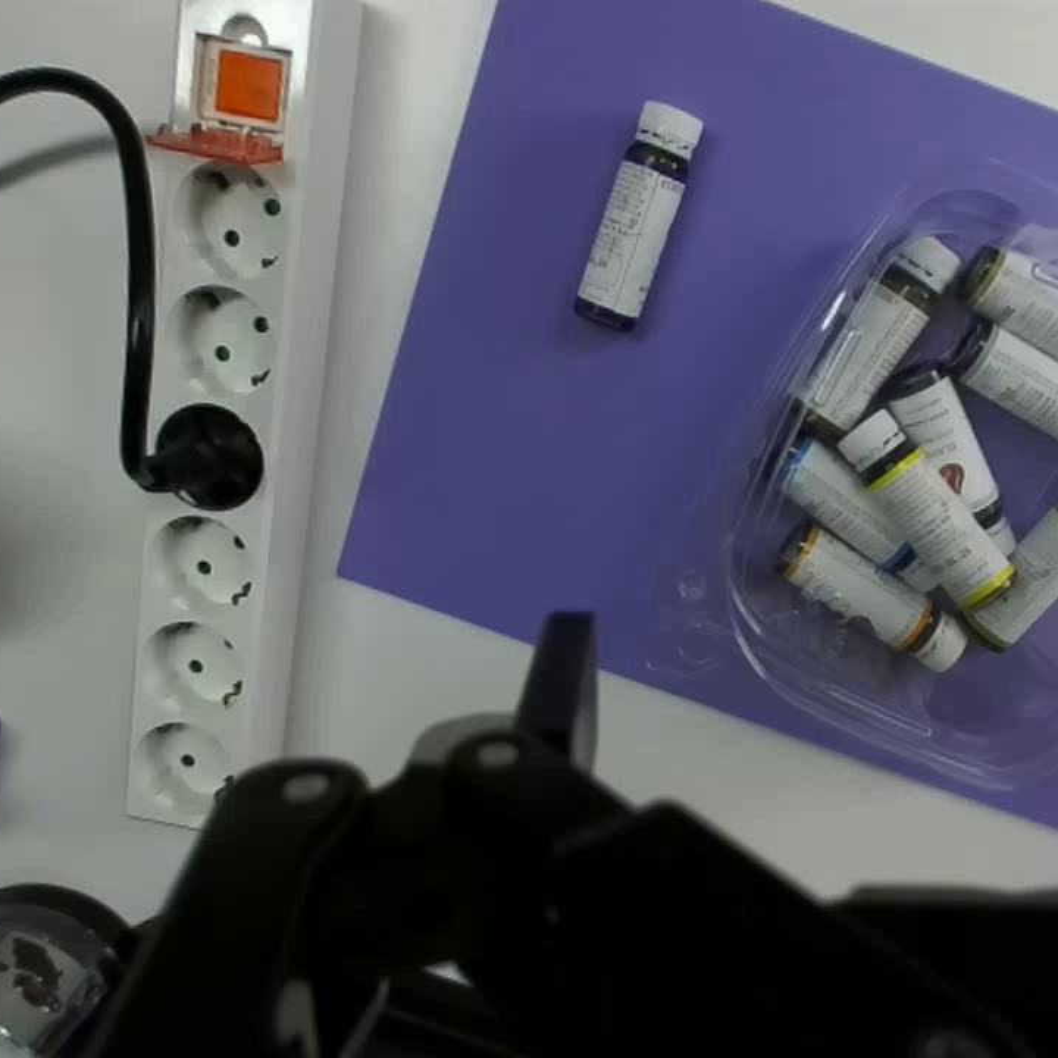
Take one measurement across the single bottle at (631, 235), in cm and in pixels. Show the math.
Real span ≈ 7.8 cm
Edge pixels: (602, 324), (675, 108)
Apparent span = √((675 - 602)² + (324 - 108)²) = 228 px
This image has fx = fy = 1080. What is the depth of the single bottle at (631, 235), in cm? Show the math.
Distance = focal length × real span / apparent span = 1080 × 7.8 / 228 = 36.9 cm
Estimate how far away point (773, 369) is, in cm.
41.3
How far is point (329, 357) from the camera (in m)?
0.42
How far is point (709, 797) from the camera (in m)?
0.46
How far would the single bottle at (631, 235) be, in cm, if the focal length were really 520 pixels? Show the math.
Distance = focal length × real span / apparent span = 520 × 7.8 / 228 = 17.8 cm
